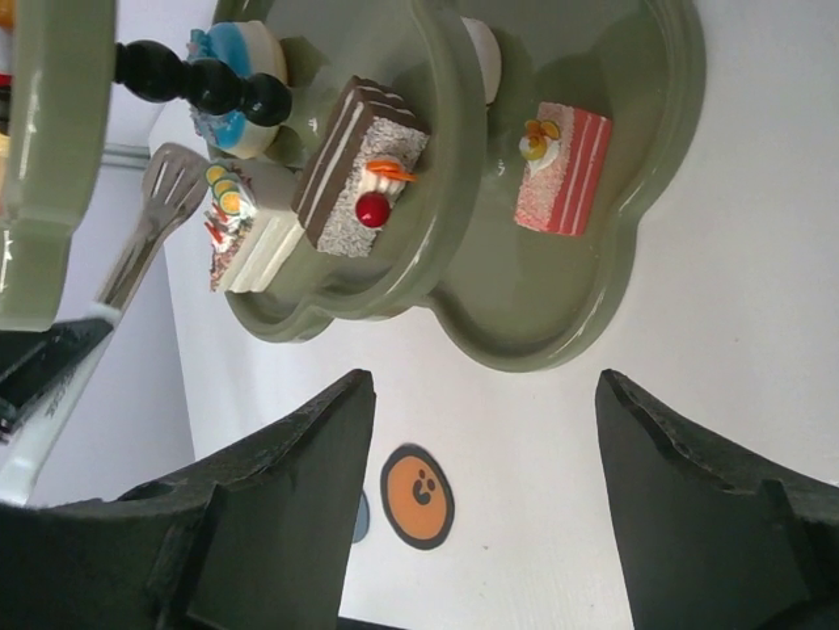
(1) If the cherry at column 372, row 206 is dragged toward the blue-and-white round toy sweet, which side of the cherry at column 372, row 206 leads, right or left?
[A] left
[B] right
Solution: A
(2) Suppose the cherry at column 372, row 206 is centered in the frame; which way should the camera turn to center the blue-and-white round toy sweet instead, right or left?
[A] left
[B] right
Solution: A
